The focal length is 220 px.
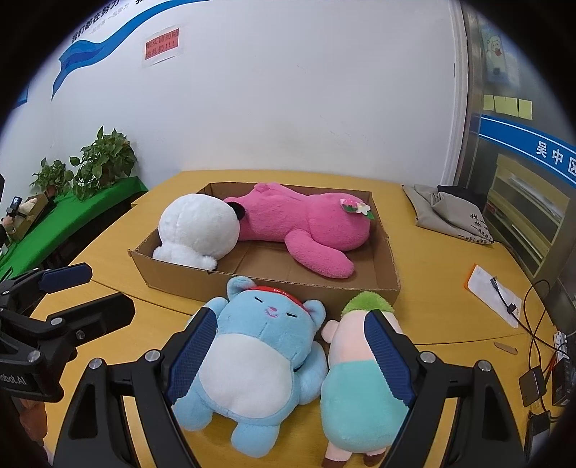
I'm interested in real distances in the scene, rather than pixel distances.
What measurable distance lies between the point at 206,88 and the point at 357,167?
79.5 centimetres

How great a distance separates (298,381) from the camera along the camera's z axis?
0.218 meters

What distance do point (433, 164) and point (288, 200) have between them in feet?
2.689

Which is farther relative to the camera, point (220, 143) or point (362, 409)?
point (220, 143)

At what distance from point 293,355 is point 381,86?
97.5 cm

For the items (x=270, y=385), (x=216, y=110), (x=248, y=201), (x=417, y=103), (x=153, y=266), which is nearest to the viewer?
(x=270, y=385)

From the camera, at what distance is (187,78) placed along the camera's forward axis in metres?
0.735

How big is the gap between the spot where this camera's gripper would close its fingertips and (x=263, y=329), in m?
0.105

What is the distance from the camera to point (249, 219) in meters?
0.446

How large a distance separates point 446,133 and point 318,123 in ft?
1.974

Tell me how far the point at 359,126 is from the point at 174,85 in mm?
918

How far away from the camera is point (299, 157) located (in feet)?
3.041

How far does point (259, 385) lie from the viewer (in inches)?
7.08

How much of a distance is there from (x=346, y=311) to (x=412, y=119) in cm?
90.9

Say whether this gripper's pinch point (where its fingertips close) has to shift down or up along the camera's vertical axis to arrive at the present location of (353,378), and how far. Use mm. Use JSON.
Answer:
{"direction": "down", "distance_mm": 85}

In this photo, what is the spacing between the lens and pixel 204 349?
0.317 ft

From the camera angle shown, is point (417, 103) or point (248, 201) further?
point (417, 103)

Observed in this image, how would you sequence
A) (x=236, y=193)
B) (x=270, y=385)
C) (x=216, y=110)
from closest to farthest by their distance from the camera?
1. (x=270, y=385)
2. (x=236, y=193)
3. (x=216, y=110)

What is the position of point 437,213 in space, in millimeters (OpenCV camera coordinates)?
(476, -117, 599)

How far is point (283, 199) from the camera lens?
444 millimetres

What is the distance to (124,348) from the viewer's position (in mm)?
265

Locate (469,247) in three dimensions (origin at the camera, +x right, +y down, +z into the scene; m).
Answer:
(0.542, -0.007, 0.511)

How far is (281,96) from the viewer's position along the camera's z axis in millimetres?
769

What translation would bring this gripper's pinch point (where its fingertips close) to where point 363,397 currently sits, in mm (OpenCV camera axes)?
(63, 94, 26)

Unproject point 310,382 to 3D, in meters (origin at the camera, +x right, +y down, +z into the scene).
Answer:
(0.024, 0.155, 0.224)

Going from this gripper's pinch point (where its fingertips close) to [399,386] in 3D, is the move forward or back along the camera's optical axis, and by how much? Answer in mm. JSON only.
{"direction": "back", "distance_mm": 63}
